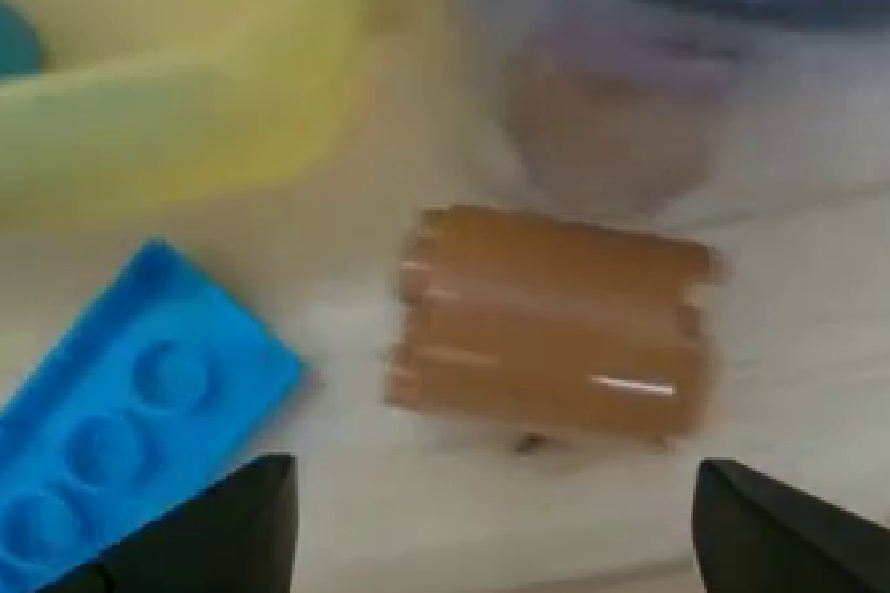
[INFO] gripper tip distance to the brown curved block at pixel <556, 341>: 0.02 metres
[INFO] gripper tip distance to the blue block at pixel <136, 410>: 0.06 metres
